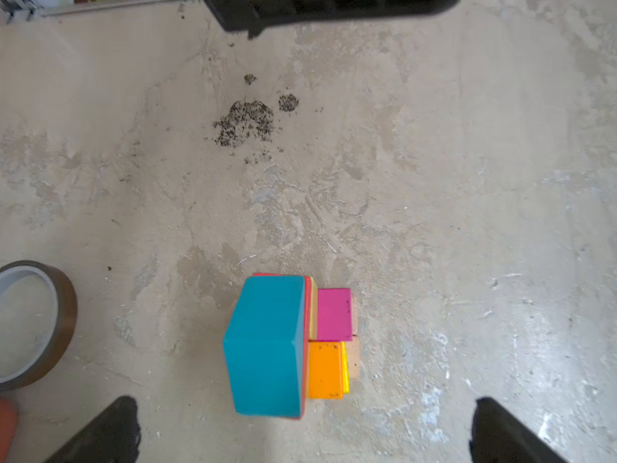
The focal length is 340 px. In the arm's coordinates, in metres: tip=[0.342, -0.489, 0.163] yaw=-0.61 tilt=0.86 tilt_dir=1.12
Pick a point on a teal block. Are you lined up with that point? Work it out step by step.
Teal block: pixel (264, 336)
Spot straight below the gripper: (335, 396)
Offset right in the image ≈ -0.022 m
Offset up in the image ≈ 0.025 m
Image right, in the arm's axes = (cos(yaw), sin(yaw)) = (cos(-0.61), sin(-0.61)) = (0.820, -0.573)
Image up, in the arm's axes = (-sin(yaw), cos(yaw)) = (0.573, 0.820)
Move = offset right * image right + offset up * image up = -0.022 * (0.820, -0.573) + 0.025 * (0.573, 0.820) = (-0.004, 0.033) m
New position = tip + move = (0.342, -0.489) + (-0.004, 0.033) = (0.338, -0.456) m
Length of the move = sqrt((-0.004)^2 + 0.033^2) = 0.033 m
Lined up (within 0.02 m)? 0.033 >= 0.02, so no
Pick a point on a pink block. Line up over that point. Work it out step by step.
Pink block: pixel (335, 308)
Spot straight below the gripper: (335, 396)
Offset right in the image ≈ 0.002 m
Offset up in the image ≈ 0.045 m
Image right, in the arm's axes = (cos(yaw), sin(yaw)) = (cos(-0.61), sin(-0.61)) = (0.820, -0.573)
Image up, in the arm's axes = (-sin(yaw), cos(yaw)) = (0.573, 0.820)
Move = offset right * image right + offset up * image up = 0.002 * (0.820, -0.573) + 0.045 * (0.573, 0.820) = (0.027, 0.036) m
New position = tip + move = (0.342, -0.489) + (0.027, 0.036) = (0.369, -0.453) m
Length of the move = sqrt(0.027^2 + 0.036^2) = 0.045 m
Lined up already (within 0.02 m)? 0.045 >= 0.02, so no
